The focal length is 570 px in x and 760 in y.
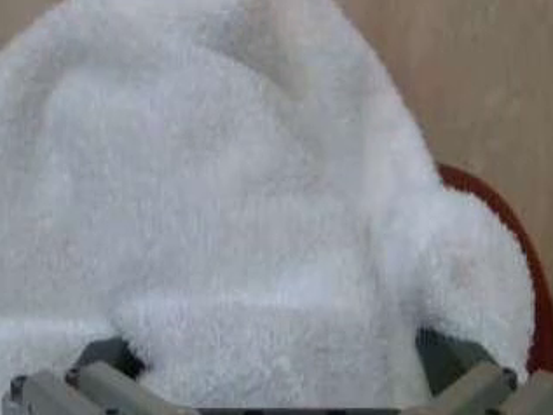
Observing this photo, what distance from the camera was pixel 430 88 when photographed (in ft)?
0.945

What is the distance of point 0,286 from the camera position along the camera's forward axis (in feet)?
0.635

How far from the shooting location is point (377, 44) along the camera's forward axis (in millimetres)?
276

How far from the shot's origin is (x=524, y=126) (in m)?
0.301

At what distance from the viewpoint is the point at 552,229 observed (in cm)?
33.3

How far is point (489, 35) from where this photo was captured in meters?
0.278

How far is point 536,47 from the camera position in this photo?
0.926 ft

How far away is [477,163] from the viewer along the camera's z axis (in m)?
0.310

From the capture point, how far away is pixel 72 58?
207 mm
